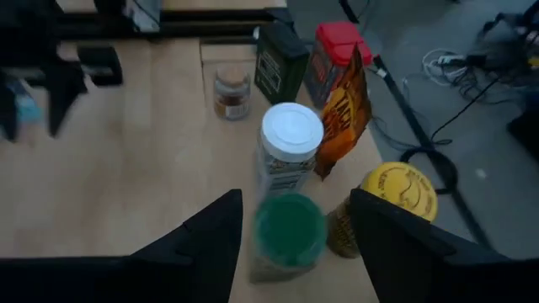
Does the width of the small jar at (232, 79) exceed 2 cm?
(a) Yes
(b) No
a
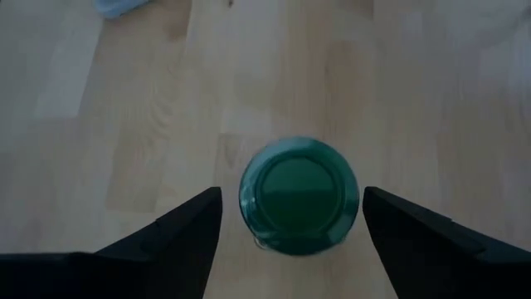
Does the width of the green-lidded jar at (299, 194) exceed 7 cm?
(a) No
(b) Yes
a
